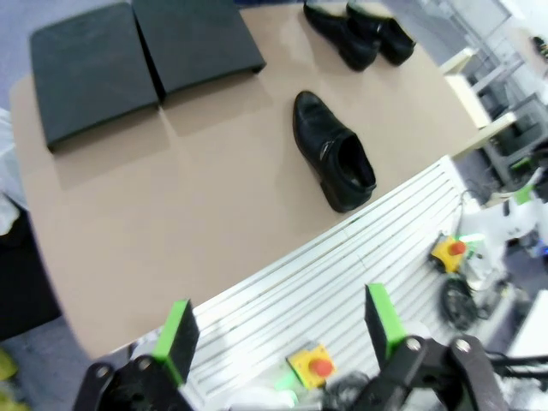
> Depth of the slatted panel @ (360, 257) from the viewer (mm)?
It's about 742 millimetres away.
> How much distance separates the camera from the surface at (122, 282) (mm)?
Roughly 444 millimetres from the viewpoint.
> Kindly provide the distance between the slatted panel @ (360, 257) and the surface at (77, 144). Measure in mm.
It comes to 670 millimetres.
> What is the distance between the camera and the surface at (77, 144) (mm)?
The depth is 480 millimetres.
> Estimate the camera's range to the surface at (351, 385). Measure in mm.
620 millimetres.
